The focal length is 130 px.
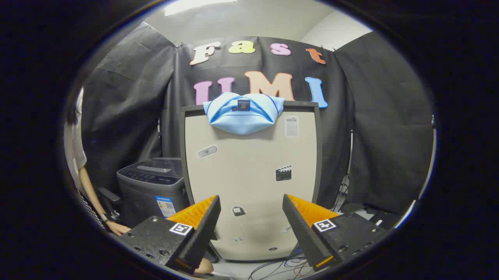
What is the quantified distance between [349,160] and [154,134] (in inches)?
59.21

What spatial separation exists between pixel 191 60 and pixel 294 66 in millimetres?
806

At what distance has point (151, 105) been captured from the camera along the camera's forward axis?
630mm

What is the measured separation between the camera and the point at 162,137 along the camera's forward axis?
2.465ft

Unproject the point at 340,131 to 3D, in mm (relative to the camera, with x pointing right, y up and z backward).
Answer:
(667, 117, -797)

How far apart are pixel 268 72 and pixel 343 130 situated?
745mm

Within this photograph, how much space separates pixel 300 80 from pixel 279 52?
0.32 metres

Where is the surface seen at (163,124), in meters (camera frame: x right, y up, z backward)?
(-0.629, 0.174, -0.742)

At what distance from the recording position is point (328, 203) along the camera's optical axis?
845mm

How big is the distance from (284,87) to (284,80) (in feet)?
0.20

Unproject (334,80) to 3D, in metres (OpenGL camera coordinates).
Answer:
(0.674, 0.613, -0.757)

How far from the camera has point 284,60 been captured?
738 millimetres

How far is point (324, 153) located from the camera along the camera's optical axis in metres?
0.81

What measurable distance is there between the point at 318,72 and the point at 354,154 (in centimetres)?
80.6

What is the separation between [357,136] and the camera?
2.505 feet

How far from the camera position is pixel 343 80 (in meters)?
0.74

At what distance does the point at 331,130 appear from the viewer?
79.6 cm

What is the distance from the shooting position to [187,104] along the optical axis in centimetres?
77.3
